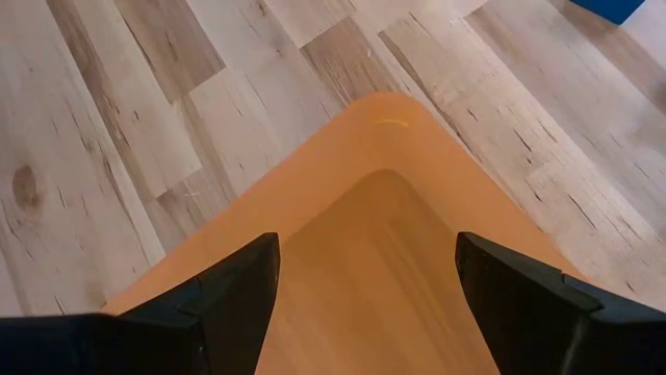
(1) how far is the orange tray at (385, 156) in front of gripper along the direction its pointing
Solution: 8.8 centimetres ahead.
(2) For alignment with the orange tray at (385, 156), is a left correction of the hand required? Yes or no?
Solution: no
